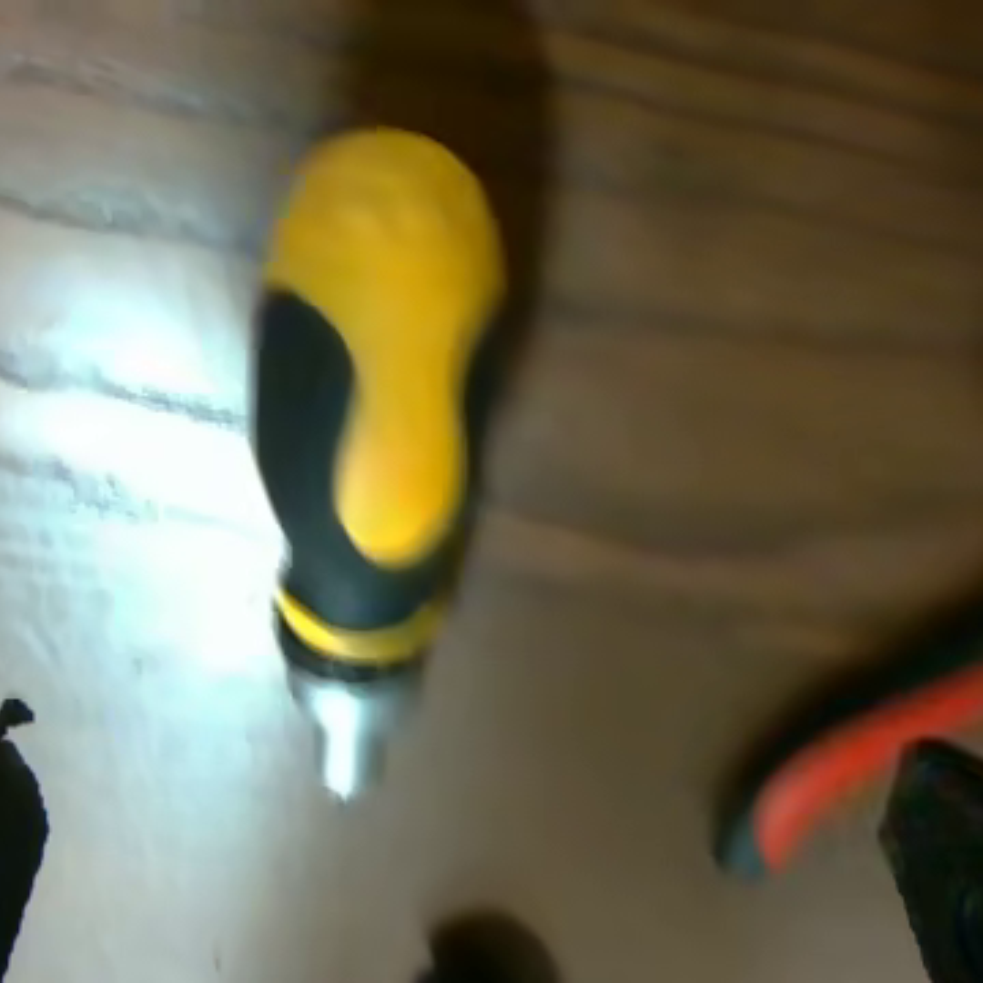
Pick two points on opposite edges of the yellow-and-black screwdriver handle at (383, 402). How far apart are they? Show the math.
True size ≈ 2.7 cm
Edges: (257, 388), (482, 414)
Size in the image = √((482 - 257)² + (414 - 388)²) = 226 px
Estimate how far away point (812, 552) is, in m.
0.146
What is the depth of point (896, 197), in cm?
11.6
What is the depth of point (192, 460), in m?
0.138
